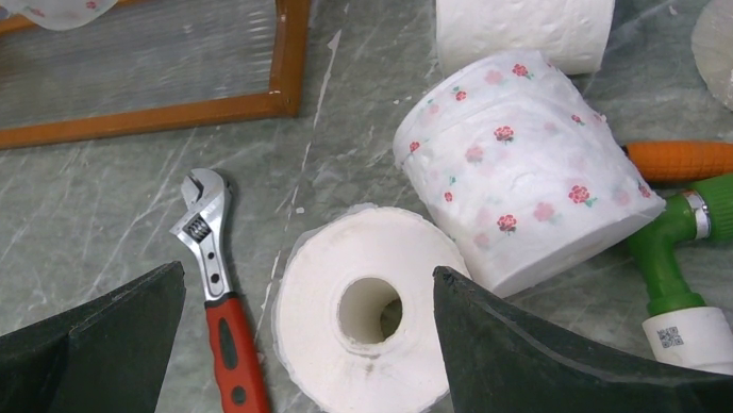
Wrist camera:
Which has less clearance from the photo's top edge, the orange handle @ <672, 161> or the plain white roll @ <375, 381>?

the orange handle

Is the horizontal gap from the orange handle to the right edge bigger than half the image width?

no

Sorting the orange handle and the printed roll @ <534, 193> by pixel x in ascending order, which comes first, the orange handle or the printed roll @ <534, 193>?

the printed roll

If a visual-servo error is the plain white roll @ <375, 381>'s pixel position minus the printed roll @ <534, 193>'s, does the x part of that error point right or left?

left

